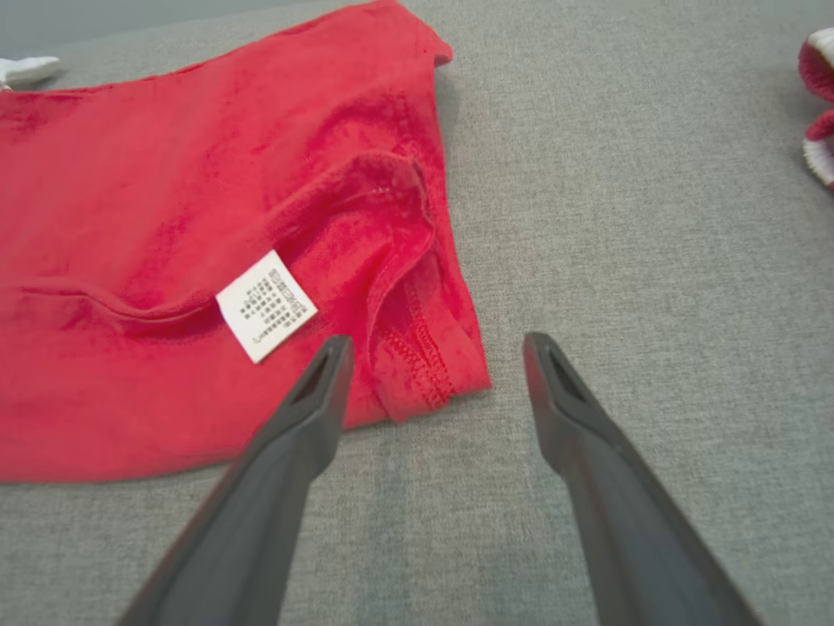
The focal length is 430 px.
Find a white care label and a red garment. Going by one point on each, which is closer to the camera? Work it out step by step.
White care label: pixel (266, 305), depth ≈ 14.1 cm
Red garment: pixel (64, 224), depth ≈ 19.8 cm
Comparison: 14.1 < 19.8
Closer: white care label
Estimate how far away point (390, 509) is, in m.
0.14
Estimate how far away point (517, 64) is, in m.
0.23
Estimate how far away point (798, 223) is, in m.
0.17
